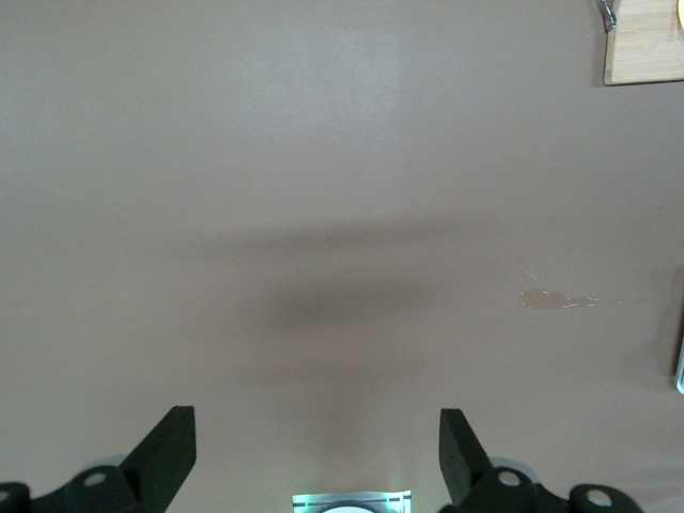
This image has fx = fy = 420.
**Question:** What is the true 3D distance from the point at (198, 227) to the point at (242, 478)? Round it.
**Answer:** The 3D distance between the point at (198, 227) and the point at (242, 478) comes to 40cm.

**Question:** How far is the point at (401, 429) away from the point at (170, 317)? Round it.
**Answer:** The estimated distance from the point at (170, 317) to the point at (401, 429) is 38cm.

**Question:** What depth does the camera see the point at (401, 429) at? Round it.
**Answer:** The camera is separated from the point at (401, 429) by 63cm.

